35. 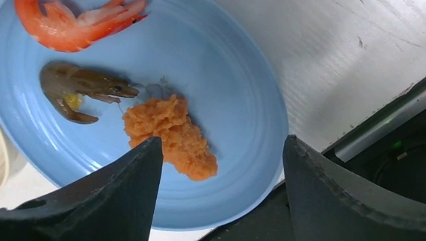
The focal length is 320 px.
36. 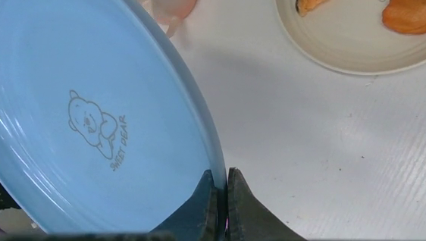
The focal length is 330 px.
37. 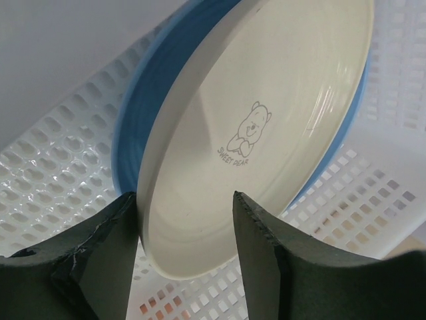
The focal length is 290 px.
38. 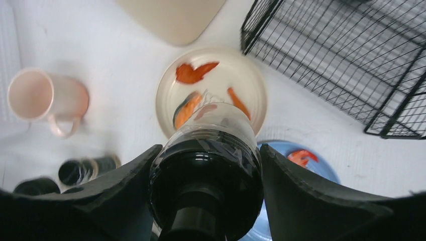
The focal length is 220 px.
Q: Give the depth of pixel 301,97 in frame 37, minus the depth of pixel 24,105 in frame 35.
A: -48 millimeters
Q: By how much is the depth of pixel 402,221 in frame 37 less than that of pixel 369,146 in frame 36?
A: 74 millimeters
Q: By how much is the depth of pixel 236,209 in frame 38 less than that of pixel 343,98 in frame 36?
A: 238 millimeters
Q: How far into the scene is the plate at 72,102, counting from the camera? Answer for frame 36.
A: 182 millimeters
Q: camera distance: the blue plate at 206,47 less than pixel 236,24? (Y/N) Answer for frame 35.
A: N
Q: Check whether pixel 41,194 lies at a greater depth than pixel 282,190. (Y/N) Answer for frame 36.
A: N
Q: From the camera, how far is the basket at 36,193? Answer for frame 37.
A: 167 millimeters
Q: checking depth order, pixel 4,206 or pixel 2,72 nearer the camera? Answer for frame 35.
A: pixel 2,72
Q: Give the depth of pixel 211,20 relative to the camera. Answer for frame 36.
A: 412 millimeters
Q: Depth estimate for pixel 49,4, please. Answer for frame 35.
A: 179 millimeters
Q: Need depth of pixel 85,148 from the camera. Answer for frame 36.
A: 197 millimeters
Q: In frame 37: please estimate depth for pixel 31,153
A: 152 millimeters
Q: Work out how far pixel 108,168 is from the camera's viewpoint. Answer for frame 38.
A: 379 millimeters
